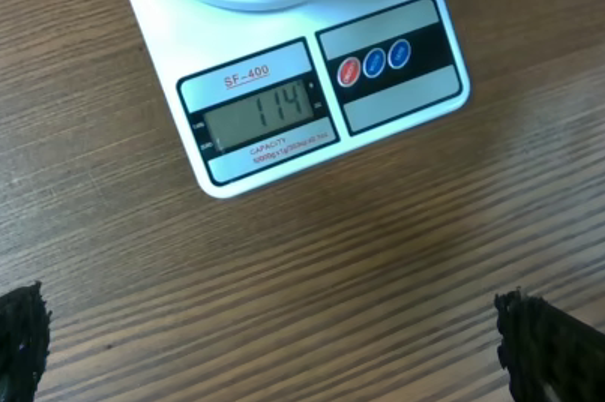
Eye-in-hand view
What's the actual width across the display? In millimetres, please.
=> 20 mm.
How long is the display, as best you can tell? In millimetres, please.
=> 50 mm.
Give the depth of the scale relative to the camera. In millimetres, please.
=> 243 mm.
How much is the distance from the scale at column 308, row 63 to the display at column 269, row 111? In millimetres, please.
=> 31 mm.
